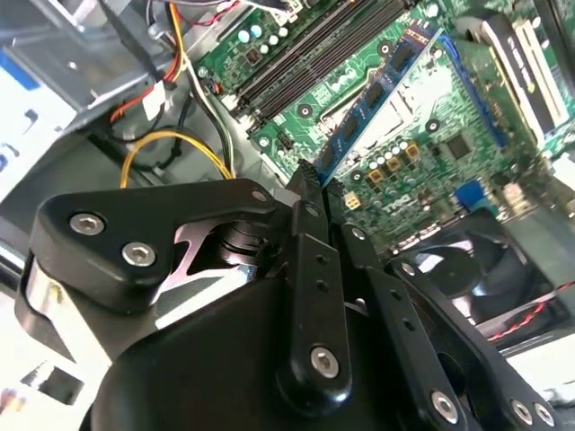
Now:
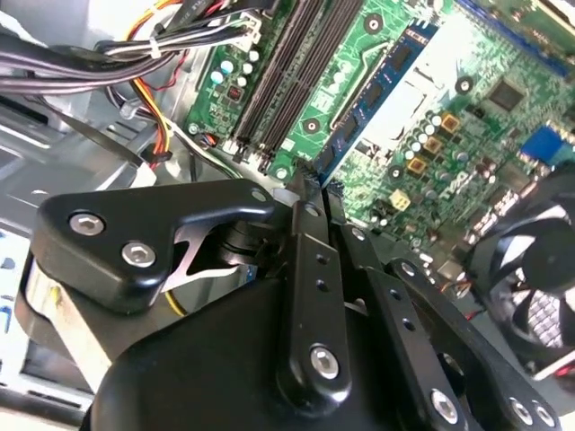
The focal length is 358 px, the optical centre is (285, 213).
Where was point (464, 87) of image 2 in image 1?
[431, 127]
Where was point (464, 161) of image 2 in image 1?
[411, 186]
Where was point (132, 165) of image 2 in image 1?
[151, 78]
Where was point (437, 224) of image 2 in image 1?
[373, 231]
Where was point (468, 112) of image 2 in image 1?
[428, 148]
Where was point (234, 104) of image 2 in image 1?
[248, 66]
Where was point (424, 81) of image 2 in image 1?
[405, 110]
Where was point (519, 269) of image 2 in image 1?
hidden
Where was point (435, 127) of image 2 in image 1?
[400, 149]
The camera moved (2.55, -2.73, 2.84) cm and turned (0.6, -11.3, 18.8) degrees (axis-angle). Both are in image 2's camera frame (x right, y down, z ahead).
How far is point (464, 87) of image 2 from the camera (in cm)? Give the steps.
Match in image 1: (431, 127)
Lens distortion: small
Corrected for the turn = (431, 127) rotated by (-0.6, 11.3, -18.8) degrees = (479, 64)
Parallax in y = 64 − 87 = -23 px
Pixels from centre = 64 − 213 = -149 px
Depth = (focal length × move down − pixels from centre × move ahead) / parallax = (358 × (-2.73) − (-149) × 2.84) / (-23) = (-977.34 − (-423.16)) / (-23) = -554.18 / (-23) = 24.1 cm
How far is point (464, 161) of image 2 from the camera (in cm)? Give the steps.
Match in image 1: (411, 186)
Lens distortion: small
Corrected for the turn = (411, 186) rotated by (-0.6, 11.3, -18.8) degrees = (479, 132)
Parallax in y = 132 − 161 = -29 px
Pixels from centre = 132 − 213 = -81 px
Depth = (focal length × move down − pixels from centre × move ahead) / parallax = (358 × (-2.73) − (-81) × 2.84) / (-29) = (-977.34 − (-230.04)) / (-29) = -747.3 / (-29) = 25.8 cm
